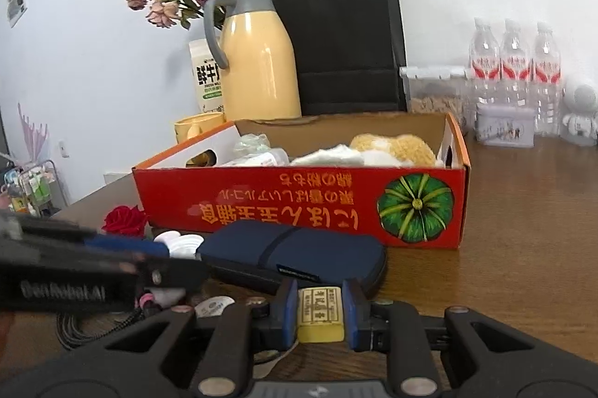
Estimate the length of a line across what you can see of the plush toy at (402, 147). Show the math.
Physical size ≈ 9.4 cm
Edge pixels: (353, 138), (434, 154)
Size in pixels = sqrt((434 - 353)^2 + (154 - 138)^2) = 83 px
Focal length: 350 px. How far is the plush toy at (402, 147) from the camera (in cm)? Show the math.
Depth = focal length * physical size / size in pixels = 350 * 9.4 / 83 = 39.6 cm
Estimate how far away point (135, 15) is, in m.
0.876
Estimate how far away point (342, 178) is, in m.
0.260
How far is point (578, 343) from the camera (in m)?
0.150
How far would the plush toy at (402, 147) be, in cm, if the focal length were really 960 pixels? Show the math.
Depth = focal length * physical size / size in pixels = 960 * 9.4 / 83 = 108.7 cm
